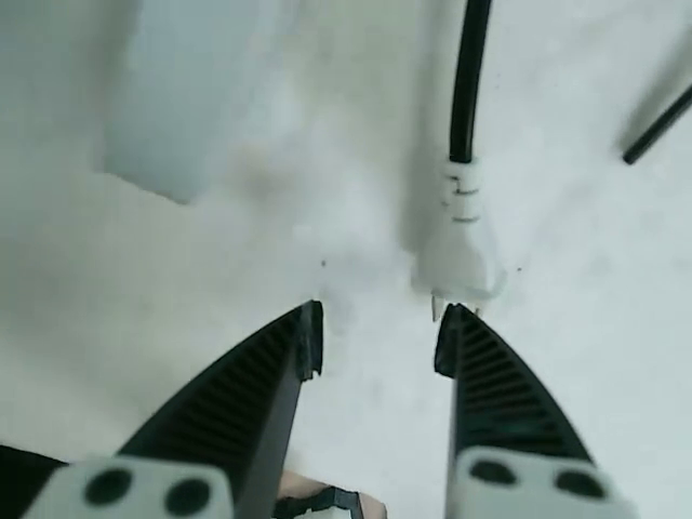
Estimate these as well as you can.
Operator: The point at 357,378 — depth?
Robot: 17.7 cm
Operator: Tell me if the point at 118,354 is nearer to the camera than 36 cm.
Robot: yes
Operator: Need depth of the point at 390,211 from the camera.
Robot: 13.1 cm
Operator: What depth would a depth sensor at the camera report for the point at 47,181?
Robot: 13.6 cm
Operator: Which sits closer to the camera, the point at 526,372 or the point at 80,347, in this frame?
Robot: the point at 526,372
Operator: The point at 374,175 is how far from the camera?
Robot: 12.5 cm
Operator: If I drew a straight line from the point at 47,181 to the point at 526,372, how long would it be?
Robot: 13.2 cm
